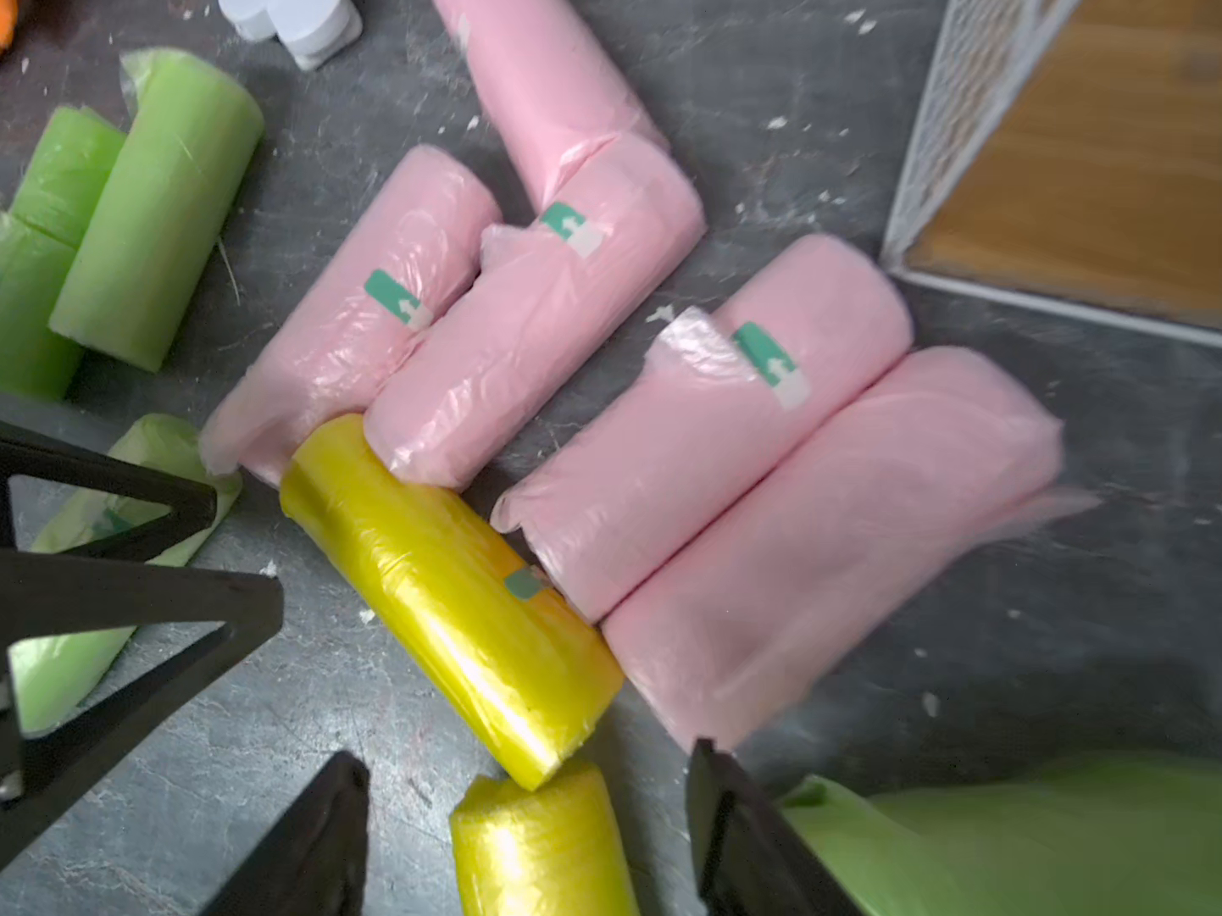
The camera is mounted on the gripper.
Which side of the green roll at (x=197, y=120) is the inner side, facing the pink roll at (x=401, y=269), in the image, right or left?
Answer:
right
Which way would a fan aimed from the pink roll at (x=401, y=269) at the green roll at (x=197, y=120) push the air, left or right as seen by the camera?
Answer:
left
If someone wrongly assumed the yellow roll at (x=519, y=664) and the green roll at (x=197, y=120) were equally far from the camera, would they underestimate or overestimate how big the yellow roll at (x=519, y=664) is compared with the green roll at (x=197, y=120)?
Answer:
overestimate
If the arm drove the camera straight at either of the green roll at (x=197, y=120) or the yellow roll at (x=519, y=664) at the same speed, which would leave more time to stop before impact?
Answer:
the green roll
